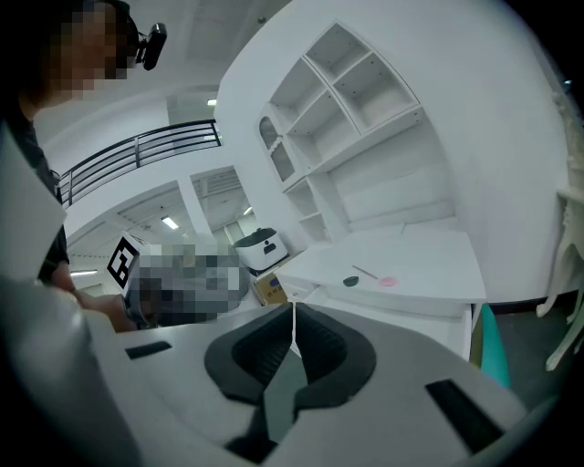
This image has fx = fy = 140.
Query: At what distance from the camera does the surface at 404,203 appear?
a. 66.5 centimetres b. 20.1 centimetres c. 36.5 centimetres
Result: a.
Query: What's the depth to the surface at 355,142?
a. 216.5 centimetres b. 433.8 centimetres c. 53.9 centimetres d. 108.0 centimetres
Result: c.
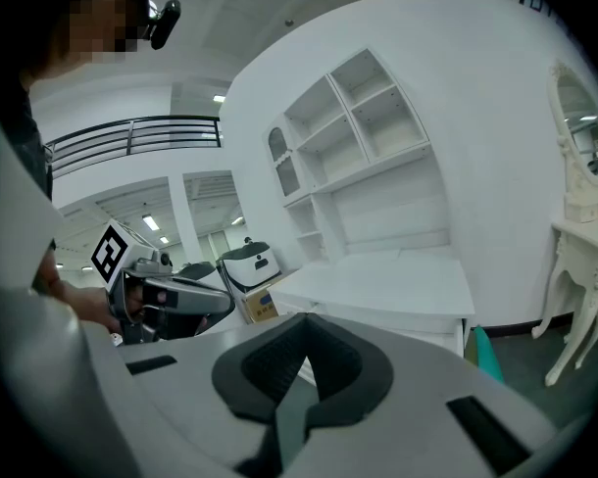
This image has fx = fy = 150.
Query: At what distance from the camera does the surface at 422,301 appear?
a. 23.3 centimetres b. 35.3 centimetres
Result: b.
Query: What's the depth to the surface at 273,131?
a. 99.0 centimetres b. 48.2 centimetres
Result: a.
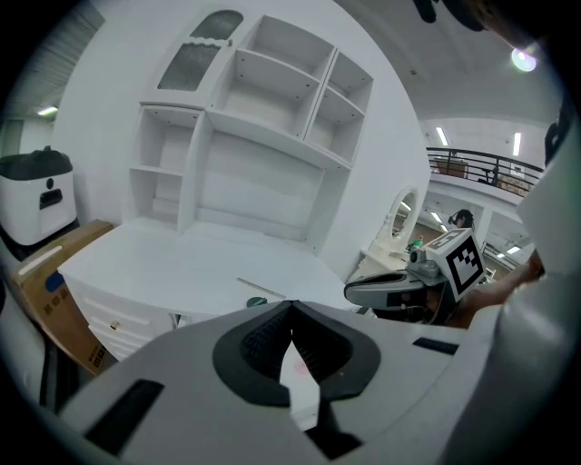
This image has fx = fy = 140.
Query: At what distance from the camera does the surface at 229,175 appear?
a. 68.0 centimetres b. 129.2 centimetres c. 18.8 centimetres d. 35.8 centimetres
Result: a.
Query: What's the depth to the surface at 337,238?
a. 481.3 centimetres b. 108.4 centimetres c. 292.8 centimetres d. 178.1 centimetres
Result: b.
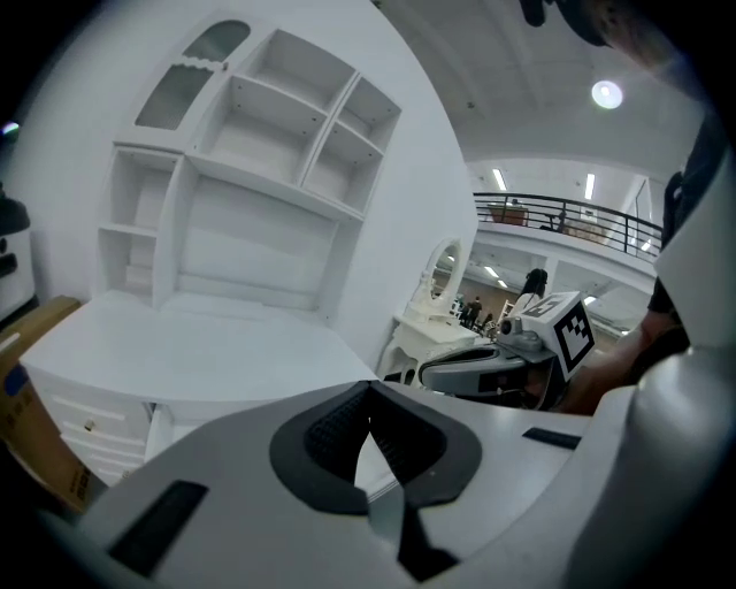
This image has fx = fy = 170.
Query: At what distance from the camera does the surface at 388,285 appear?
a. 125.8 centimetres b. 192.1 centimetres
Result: a.
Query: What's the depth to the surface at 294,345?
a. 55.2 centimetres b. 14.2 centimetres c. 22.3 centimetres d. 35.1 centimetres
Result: a.
